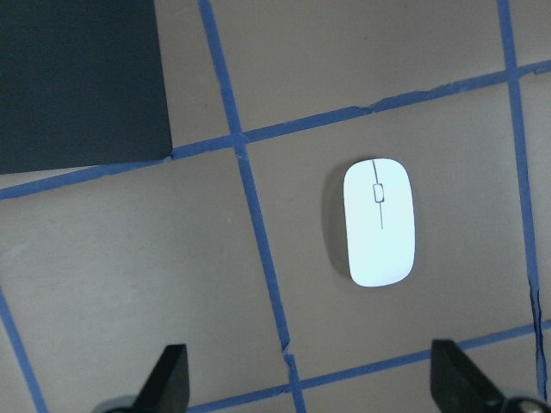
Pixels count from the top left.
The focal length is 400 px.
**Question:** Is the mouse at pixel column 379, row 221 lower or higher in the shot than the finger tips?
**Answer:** higher

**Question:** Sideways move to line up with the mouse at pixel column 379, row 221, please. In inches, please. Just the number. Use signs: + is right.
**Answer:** 2.8

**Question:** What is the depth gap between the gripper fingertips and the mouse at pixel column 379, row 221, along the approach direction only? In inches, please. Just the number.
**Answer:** 6.9

